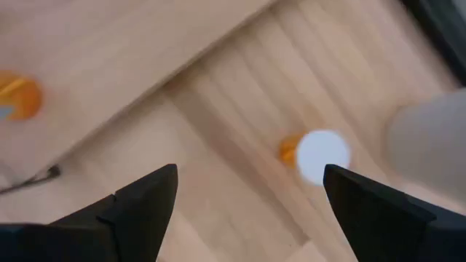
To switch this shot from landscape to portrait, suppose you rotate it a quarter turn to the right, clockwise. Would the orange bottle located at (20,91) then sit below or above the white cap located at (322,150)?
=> above
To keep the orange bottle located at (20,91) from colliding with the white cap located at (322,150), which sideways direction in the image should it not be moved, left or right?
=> right
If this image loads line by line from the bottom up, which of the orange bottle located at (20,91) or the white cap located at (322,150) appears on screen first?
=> the white cap
